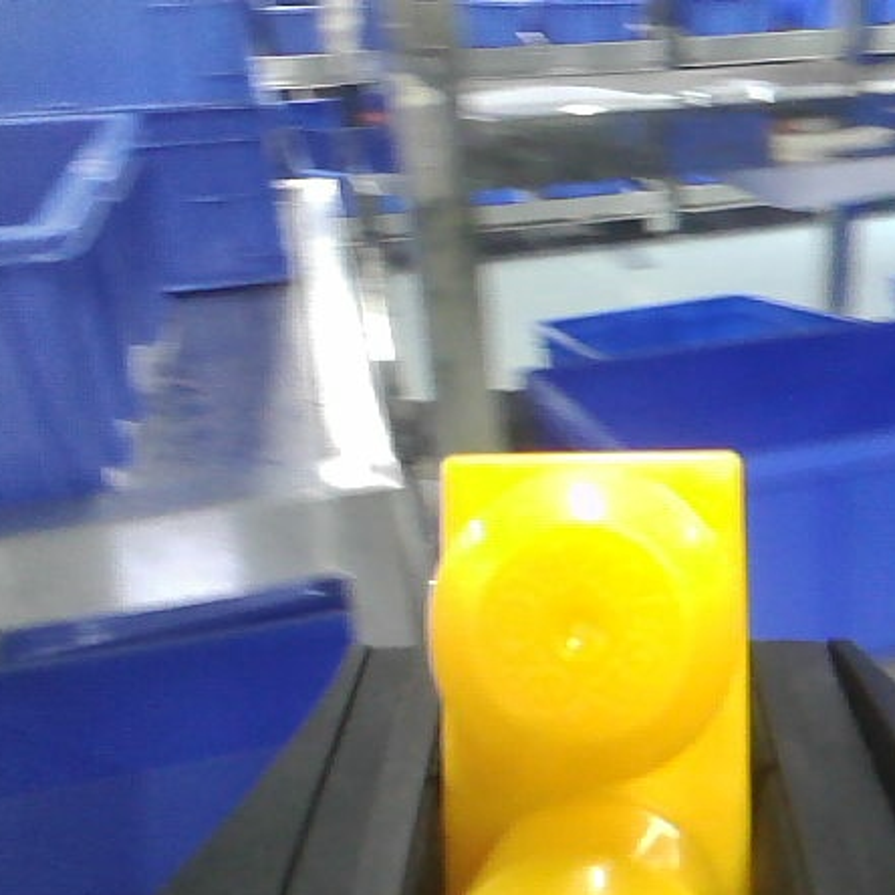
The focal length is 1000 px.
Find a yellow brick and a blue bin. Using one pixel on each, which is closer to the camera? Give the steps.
Yellow brick: pixel (589, 603), depth ~ 8.5 cm
Blue bin: pixel (861, 504), depth ~ 72.3 cm
Comparison: 8.5 < 72.3
Closer: yellow brick
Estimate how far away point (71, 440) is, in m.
0.57
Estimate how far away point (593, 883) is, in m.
0.08
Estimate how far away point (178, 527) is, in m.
0.57
